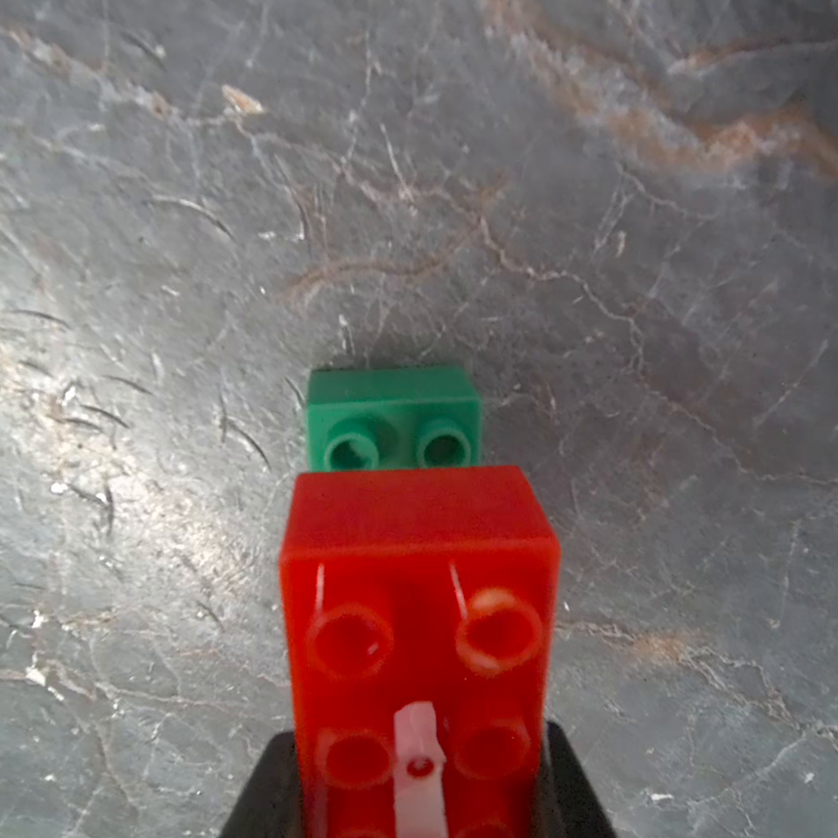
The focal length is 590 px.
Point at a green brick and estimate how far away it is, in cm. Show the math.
Pixel: (383, 419)
Endpoints: (306, 421), (480, 416)
Size in the image = sqrt((480 - 306)^2 + (421 - 416)^2) = 174 px
Physical size: about 3.2 cm
Distance = focal length * physical size / size in the image = 590 * 3.2 / 174 = 10.9 cm
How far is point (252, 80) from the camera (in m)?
0.100
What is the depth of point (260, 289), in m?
0.112
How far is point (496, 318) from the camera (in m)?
0.119
